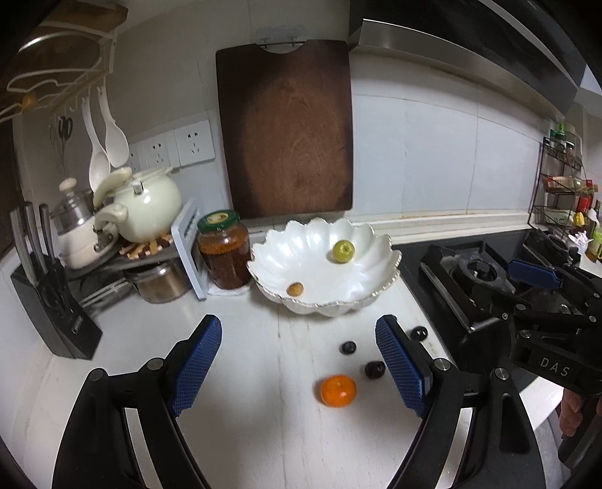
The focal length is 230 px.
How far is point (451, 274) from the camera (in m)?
0.416
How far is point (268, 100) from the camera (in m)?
0.375
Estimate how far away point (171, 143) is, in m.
0.411
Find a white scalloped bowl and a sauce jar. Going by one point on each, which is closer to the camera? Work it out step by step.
White scalloped bowl: at (297, 253), depth ≈ 51.6 cm
Sauce jar: at (224, 248), depth ≈ 39.7 cm
Depths: 39.7 < 51.6
Answer: sauce jar
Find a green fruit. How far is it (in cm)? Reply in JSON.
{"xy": [343, 250], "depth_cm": 46.7}
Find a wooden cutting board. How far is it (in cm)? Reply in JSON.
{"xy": [285, 107], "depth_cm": 38.6}
